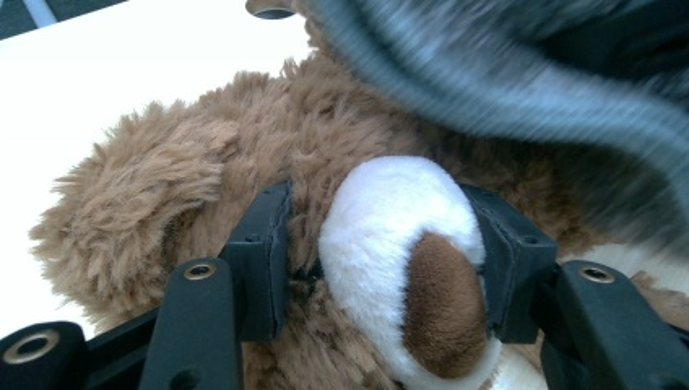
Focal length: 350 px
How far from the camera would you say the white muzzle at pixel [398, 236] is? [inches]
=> 2.9 inches
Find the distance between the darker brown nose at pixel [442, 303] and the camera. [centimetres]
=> 6.9 centimetres
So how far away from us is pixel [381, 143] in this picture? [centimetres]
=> 9.8 centimetres
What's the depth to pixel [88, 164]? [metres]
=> 0.085 metres
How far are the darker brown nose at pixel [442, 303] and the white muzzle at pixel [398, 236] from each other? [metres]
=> 0.016 metres
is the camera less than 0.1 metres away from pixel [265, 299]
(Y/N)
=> Y
